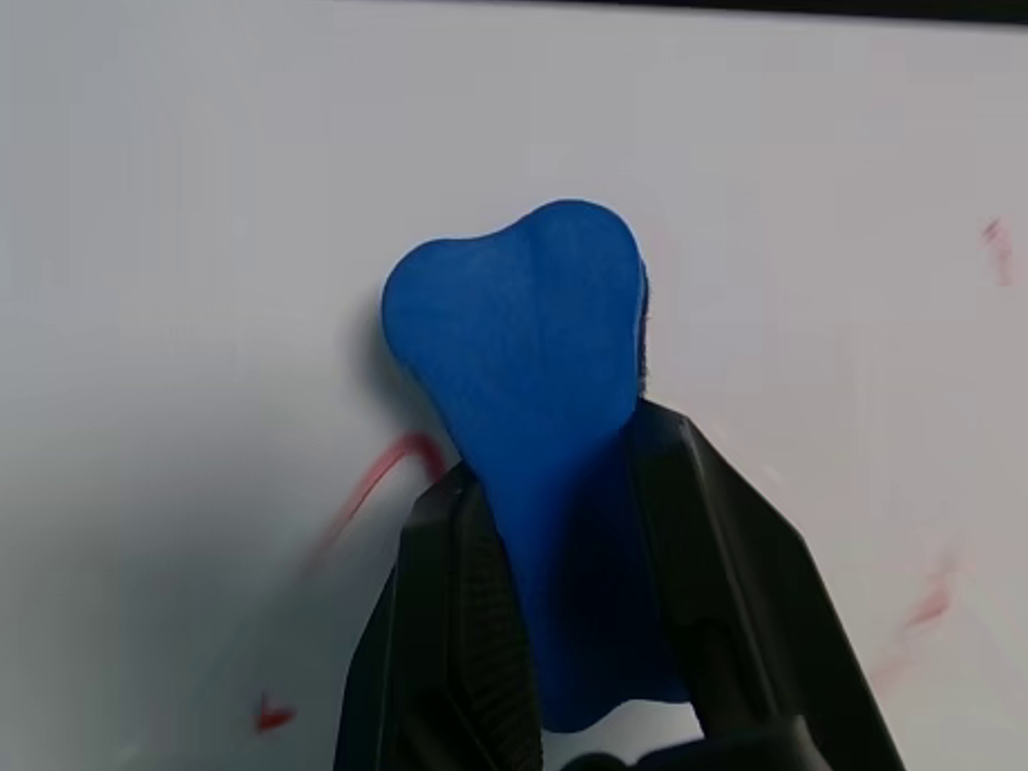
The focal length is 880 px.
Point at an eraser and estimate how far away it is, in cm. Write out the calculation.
Pixel: (528, 443)
Endpoints: (491, 233), (644, 698)
Span in the image = sqrt((644 - 491)**2 + (698 - 233)**2) = 490 px
Physical span ~ 7.3 cm
Distance = focal length * physical span / span in the image = 880 * 7.3 / 490 = 13.1 cm
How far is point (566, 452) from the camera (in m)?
0.124
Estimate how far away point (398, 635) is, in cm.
9.3
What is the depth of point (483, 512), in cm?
12.0
